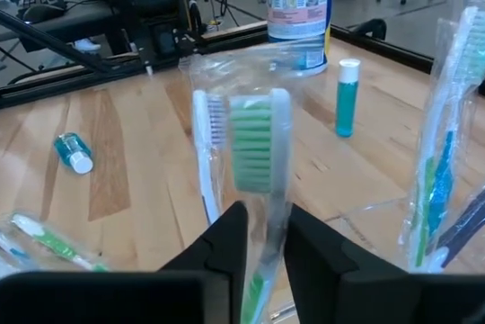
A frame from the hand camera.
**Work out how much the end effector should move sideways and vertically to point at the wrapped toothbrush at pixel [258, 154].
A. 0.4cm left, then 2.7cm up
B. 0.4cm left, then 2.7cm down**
A

